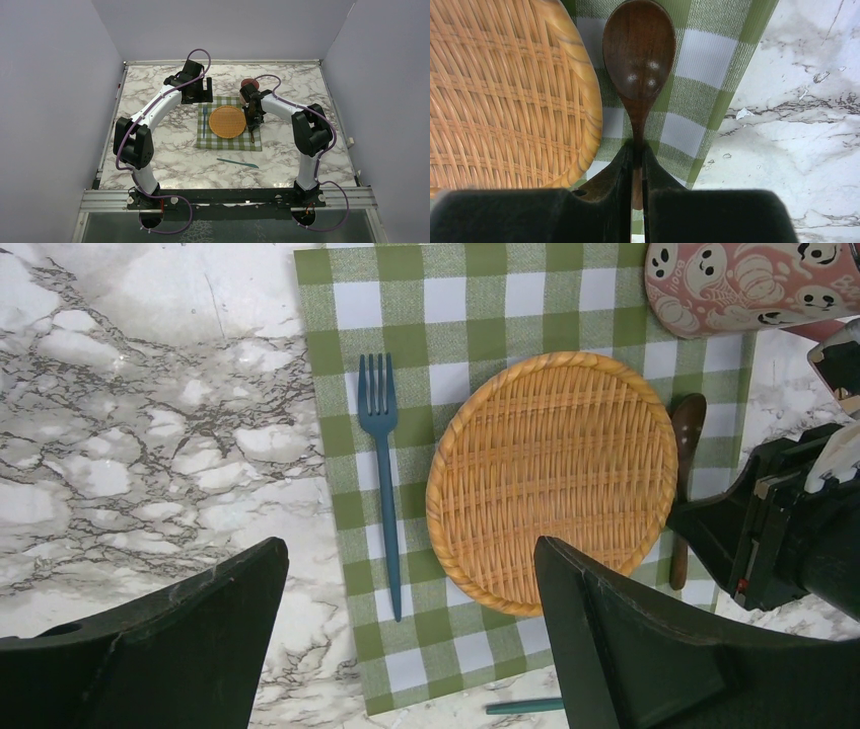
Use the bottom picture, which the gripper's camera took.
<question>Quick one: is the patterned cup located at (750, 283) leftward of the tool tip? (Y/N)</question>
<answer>N.</answer>
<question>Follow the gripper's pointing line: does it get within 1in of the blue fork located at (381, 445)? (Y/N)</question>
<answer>N.</answer>
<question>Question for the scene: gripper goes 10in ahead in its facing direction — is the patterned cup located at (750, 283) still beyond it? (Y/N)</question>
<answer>N.</answer>
